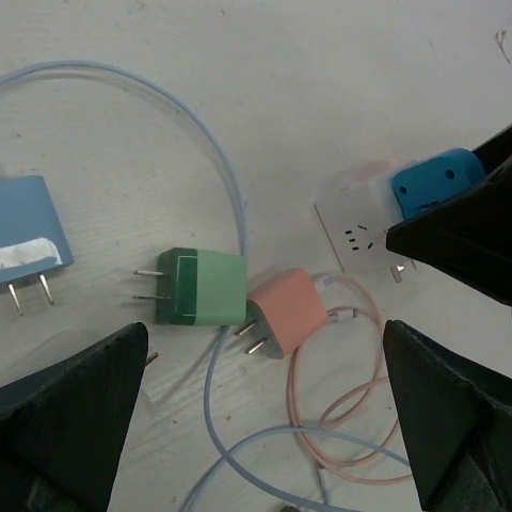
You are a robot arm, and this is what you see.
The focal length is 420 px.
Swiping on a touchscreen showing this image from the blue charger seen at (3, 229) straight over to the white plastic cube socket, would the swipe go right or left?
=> right
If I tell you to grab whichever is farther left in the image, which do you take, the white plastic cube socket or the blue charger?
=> the blue charger
